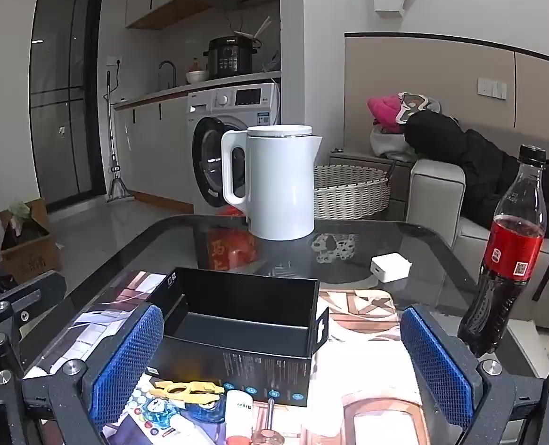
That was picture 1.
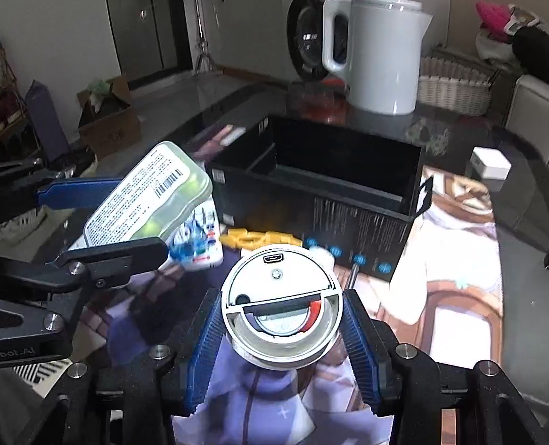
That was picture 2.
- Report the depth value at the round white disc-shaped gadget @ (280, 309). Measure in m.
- about 0.11 m
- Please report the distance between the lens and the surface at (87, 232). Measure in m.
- about 0.14 m
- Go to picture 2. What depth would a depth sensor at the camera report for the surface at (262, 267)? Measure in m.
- about 0.12 m
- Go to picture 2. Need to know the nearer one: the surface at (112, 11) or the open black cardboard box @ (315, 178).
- the open black cardboard box @ (315, 178)
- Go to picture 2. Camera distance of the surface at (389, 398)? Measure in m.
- about 0.06 m
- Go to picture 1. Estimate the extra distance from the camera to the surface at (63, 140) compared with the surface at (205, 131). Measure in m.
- about 0.44 m
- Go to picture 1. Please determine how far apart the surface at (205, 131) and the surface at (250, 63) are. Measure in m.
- about 0.52 m
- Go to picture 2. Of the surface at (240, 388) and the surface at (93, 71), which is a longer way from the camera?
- the surface at (93, 71)
